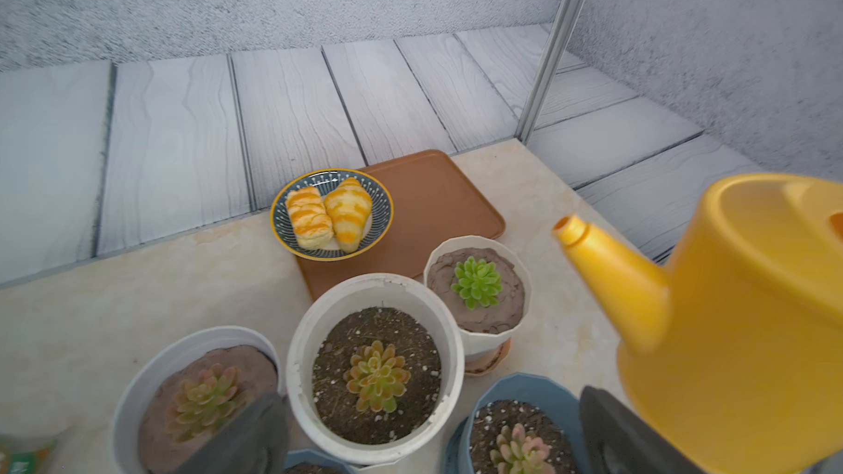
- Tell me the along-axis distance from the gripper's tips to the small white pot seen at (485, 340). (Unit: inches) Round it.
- 8 in
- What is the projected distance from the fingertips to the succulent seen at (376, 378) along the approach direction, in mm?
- 145 mm
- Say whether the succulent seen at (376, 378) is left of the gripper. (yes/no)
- Yes
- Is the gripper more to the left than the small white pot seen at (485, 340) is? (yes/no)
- Yes
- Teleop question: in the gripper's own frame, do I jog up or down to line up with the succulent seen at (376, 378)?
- Down
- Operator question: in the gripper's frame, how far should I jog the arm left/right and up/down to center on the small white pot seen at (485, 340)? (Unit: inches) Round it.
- Right 3 in / down 7 in
